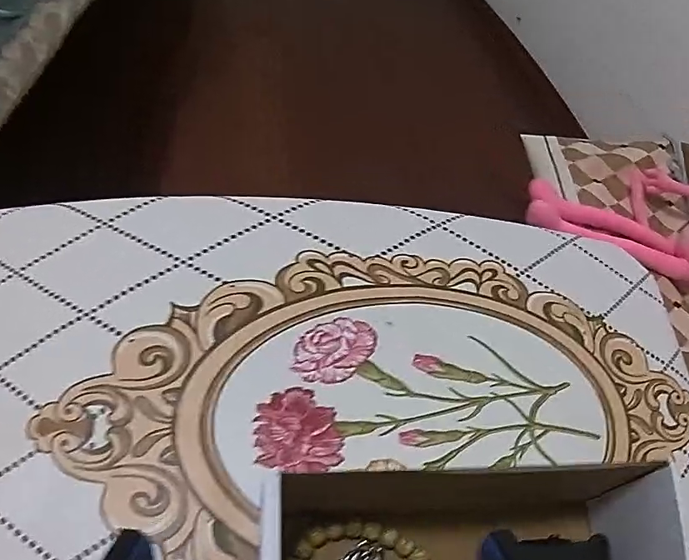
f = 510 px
**Question:** Estimate, in the real 3D scene, the distance from point (x=152, y=266) to point (x=408, y=475). Roughly is fine. Write numbers in words.
**Answer:** Nineteen centimetres.

**Question:** What's the camera's distance to point (x=224, y=101)? Roughly is fine. Write numbers in words.
**Answer:** One hundred fifteen centimetres.

**Question:** How far does the camera sit from point (x=393, y=11)? Roughly is fine. Write numbers in words.
**Answer:** One hundred sixty-four centimetres.

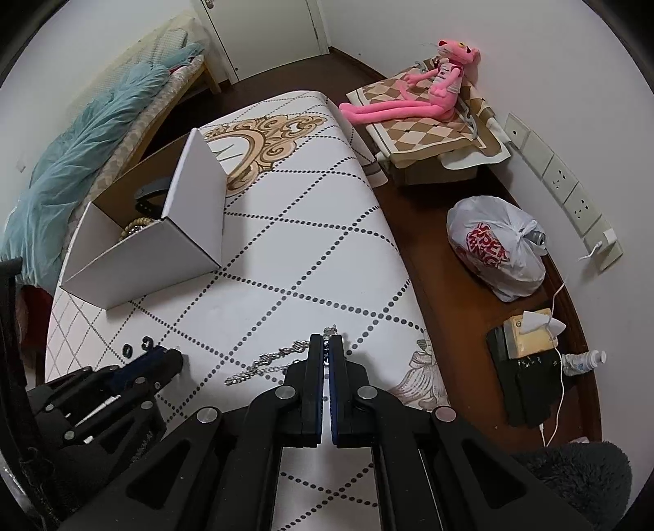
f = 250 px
**Question:** Estimate, in the real 3D scene, the distance from point (x=339, y=350) to point (x=354, y=180). Roughly is fine. Write numbers in words.
**Answer:** Fifteen centimetres.

**Question:** What's the camera's distance to point (x=377, y=433)? Roughly is fine. Write numbers in words.
**Answer:** Six centimetres.

**Question:** How far does the camera sit from point (x=465, y=382)? Roughly is fine. Write numbers in words.
**Answer:** Forty-eight centimetres.

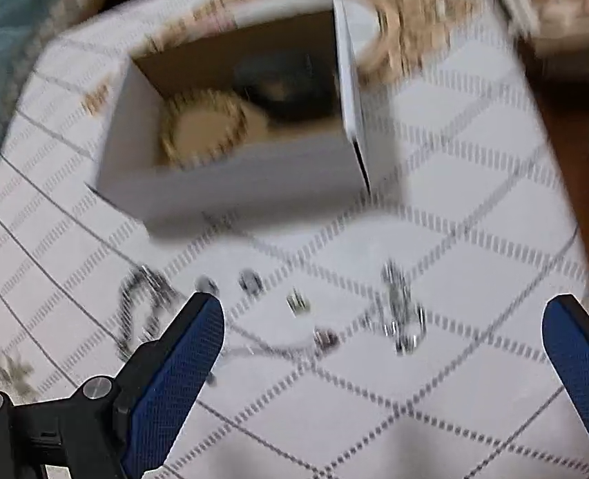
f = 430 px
**Question:** Estimate, in the real 3D scene, the distance from point (x=369, y=88) to point (x=358, y=195). Roughly is fine. Write numbers in words.
**Answer:** Nine centimetres.

**Question:** What's the camera's distance to point (x=467, y=113)? Roughly is fine. Write numbers in words.
**Answer:** Twenty-eight centimetres.

**Question:** How far does the camera sit from point (x=576, y=466)? Roughly is fine. Write numbers in words.
**Answer:** Eighteen centimetres.

